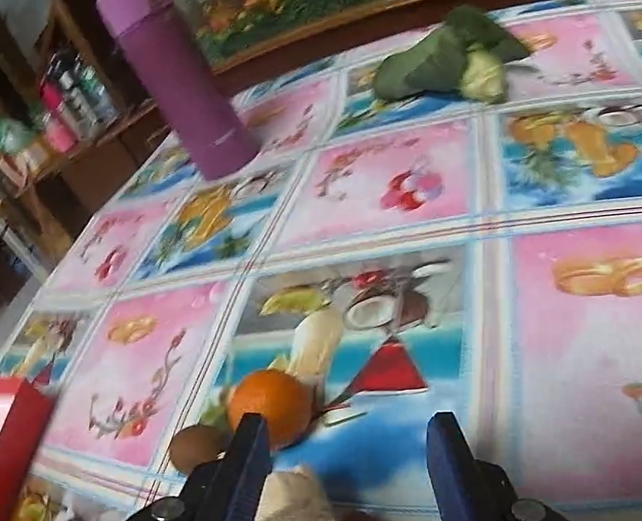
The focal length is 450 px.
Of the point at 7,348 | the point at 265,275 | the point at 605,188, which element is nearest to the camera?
the point at 605,188

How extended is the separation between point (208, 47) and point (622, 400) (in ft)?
4.88

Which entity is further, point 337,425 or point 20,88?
point 20,88

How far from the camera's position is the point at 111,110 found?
4.972ft

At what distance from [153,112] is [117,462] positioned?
4.672ft

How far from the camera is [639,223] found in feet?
0.57

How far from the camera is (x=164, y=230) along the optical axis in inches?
15.65

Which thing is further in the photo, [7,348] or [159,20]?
[7,348]

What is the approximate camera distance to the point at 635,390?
0.12 metres

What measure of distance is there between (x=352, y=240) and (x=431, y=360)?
0.10 metres

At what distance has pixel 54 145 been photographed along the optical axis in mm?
1658

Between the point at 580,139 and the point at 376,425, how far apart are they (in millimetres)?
215

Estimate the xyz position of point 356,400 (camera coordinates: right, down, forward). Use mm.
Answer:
(14, 56, 173)

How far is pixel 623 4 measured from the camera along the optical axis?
320 mm

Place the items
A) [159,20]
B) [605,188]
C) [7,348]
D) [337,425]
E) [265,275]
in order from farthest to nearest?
1. [7,348]
2. [159,20]
3. [265,275]
4. [605,188]
5. [337,425]

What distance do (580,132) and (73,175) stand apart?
176.3 centimetres

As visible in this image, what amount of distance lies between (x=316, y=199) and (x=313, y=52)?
3.390 feet

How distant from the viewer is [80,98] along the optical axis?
5.196 ft

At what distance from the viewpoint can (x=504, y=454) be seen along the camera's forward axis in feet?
0.43

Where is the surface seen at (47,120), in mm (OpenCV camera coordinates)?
(-1138, -617, 1572)

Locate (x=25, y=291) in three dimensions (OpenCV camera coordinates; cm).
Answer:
(-240.3, 18.1, 308.1)

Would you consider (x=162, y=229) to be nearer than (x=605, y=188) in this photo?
No

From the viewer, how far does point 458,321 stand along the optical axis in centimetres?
18.2
